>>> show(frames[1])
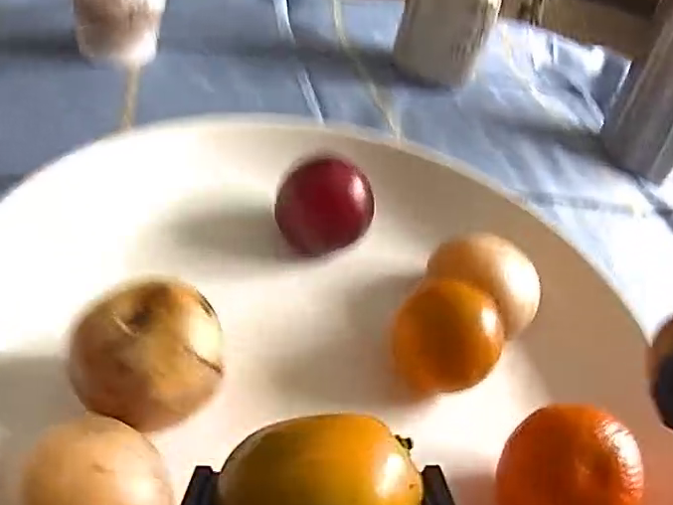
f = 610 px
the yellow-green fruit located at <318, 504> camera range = 0.095 metres
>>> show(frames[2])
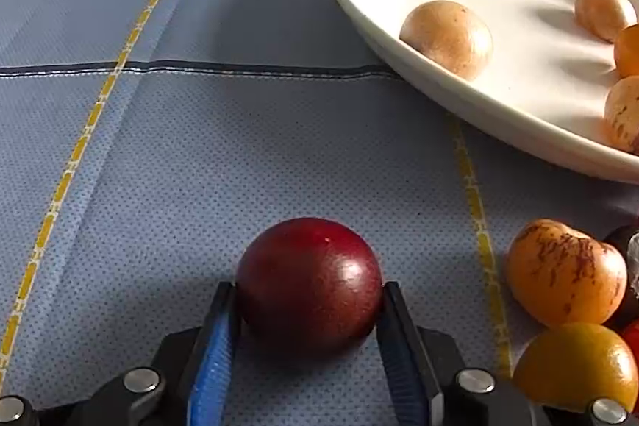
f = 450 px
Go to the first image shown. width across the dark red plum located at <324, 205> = 0.040 metres
